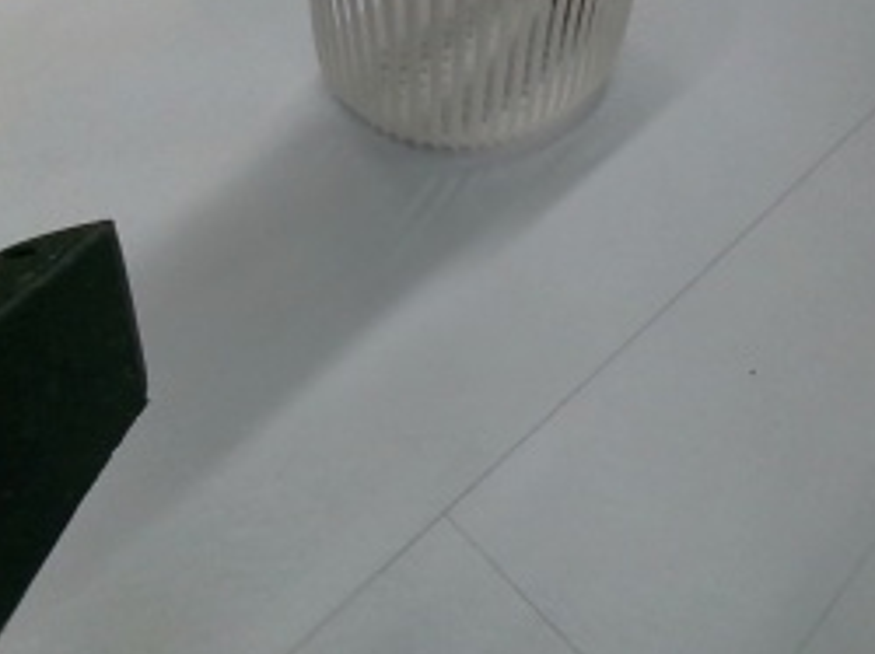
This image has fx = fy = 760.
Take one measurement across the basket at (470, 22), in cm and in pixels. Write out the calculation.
True size ~ 11.1 cm
Edges: (313, 24), (624, 24)
Apparent size = 624 - 313 = 311 px
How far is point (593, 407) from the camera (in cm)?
23.6
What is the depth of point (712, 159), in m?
0.29
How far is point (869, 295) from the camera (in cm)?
26.6
